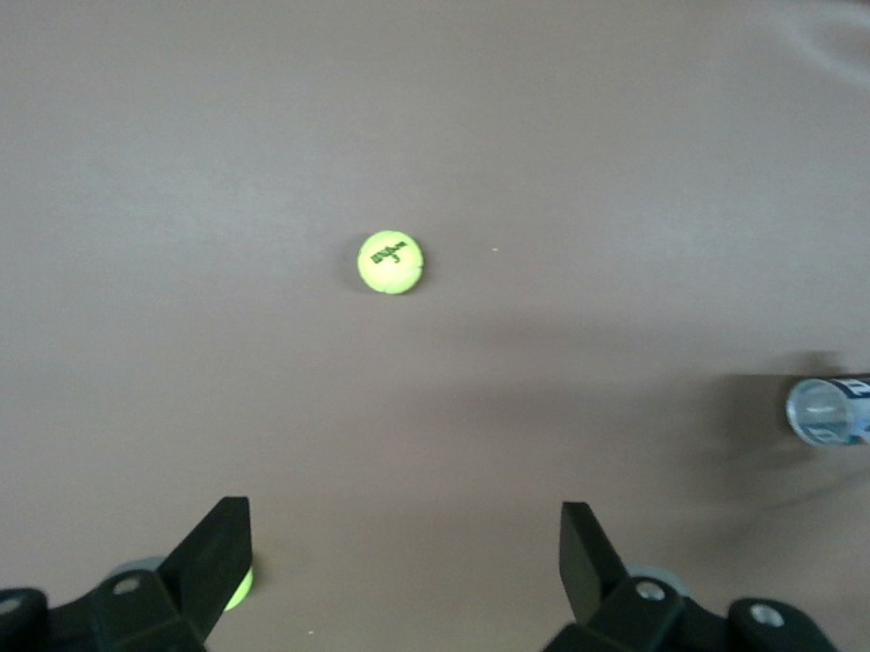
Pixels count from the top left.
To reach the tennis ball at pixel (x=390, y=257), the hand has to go left.
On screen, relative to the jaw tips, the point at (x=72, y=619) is lower.
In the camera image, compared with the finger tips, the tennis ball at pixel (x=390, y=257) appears higher.
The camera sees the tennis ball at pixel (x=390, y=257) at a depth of 55 centimeters.
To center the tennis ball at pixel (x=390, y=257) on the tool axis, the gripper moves 4 centimeters left and 11 centimeters up.
